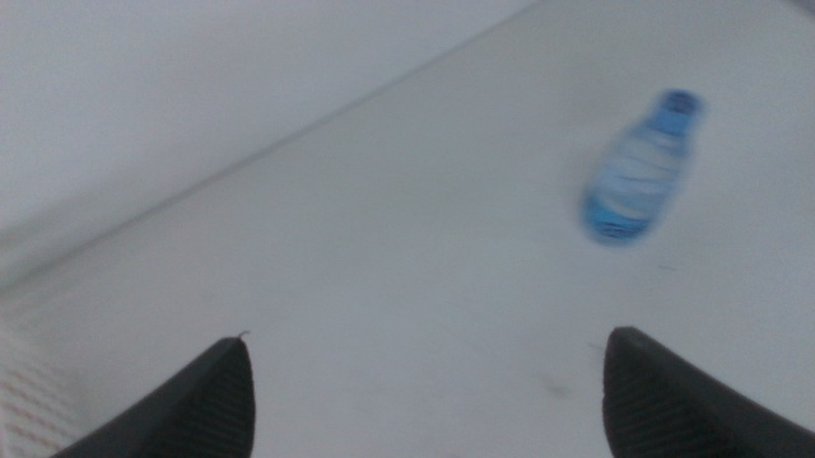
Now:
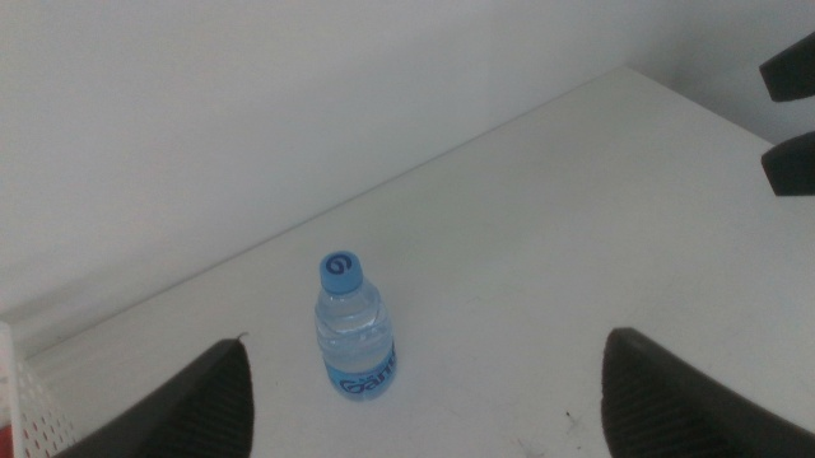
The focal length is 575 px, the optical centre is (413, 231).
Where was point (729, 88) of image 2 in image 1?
out of view
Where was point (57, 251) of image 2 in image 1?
[19, 180]
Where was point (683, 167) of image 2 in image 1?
[726, 59]
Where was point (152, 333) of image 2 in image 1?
[141, 263]
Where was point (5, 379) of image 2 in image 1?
out of view
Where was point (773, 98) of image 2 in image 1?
moved
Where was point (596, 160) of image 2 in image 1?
[629, 51]
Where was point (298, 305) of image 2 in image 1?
[302, 229]
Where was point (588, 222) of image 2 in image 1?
[621, 126]
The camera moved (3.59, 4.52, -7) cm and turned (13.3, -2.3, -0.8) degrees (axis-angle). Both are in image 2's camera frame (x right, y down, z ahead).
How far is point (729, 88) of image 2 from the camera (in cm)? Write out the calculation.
Same point in image 1: out of view, so can't triangulate
Depth by eye ≈ 91.7 cm
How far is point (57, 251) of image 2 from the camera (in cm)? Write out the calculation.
Same point in image 1: (19, 180)
Lens distortion: small
Without the rotation = (19, 180) rotated by (-13.3, 2.3, 0.8) degrees = (50, 309)
Disparity in y = 309 − 251 = 58 px
Pixels from centre = 309 − 231 = 78 px
Depth = (focal length × move down − pixels from centre × move ahead) / disparity = (575 × 4.52 − 78 × (-7)) / 58 = (2599 − (-546)) / 58 = 3145 / 58 = 54.2 cm
